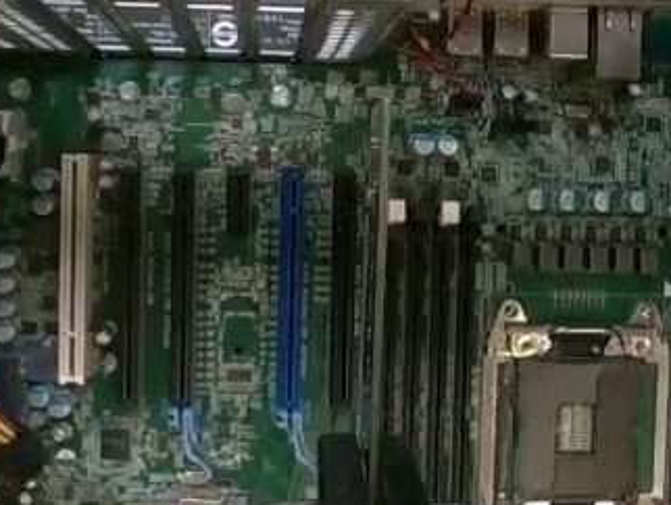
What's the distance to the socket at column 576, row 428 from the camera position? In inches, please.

Around 13.3 in.

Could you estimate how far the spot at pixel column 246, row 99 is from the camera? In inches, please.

Around 12.5 in.

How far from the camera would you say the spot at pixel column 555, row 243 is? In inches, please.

Around 13.0 in.

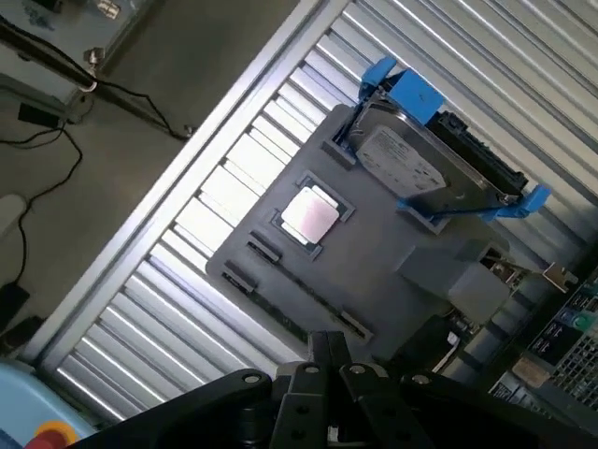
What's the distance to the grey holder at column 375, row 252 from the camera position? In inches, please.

Around 13.7 in.

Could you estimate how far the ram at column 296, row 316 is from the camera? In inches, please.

Around 13.8 in.

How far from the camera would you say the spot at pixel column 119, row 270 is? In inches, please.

Around 14.1 in.

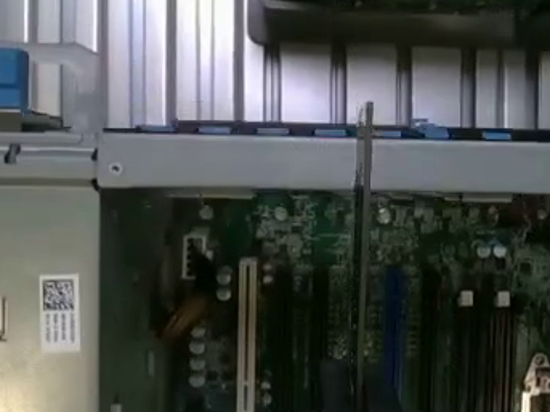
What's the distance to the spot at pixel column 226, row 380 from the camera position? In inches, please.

Around 14.2 in.

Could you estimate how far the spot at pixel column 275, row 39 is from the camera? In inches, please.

Around 14.5 in.

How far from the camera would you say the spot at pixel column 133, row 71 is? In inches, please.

Around 14.6 in.

